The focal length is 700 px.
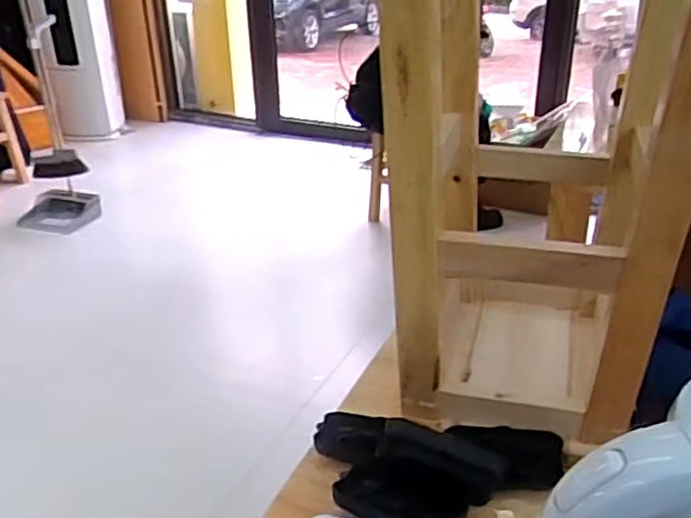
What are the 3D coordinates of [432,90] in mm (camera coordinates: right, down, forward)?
(67, -127, 532)

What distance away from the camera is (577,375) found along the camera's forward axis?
0.729 meters

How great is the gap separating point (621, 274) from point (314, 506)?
32.3 centimetres

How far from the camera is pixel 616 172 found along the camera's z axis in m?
0.750

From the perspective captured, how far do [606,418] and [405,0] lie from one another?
0.393 m

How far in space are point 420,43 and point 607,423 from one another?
367mm

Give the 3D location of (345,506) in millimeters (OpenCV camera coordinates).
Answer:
(0, 207, 572)

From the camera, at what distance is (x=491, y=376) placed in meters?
0.736

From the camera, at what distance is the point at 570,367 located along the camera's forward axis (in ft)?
2.449

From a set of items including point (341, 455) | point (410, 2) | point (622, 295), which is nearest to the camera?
point (410, 2)

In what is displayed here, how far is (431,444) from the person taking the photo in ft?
1.893

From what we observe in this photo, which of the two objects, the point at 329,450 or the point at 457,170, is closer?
the point at 329,450

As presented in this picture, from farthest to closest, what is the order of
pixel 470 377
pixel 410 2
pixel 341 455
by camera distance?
1. pixel 470 377
2. pixel 341 455
3. pixel 410 2

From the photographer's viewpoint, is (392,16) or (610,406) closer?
(392,16)

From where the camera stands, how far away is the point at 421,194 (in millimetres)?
573

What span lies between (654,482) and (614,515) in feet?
0.087

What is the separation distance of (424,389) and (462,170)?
11.42 inches

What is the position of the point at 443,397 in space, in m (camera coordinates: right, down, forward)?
(0.096, 0.135, 0.667)

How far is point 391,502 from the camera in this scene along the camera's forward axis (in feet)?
1.892

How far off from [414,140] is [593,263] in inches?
6.93

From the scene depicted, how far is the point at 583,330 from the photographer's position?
809 mm

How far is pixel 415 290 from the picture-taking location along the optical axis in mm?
608

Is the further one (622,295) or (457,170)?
(457,170)
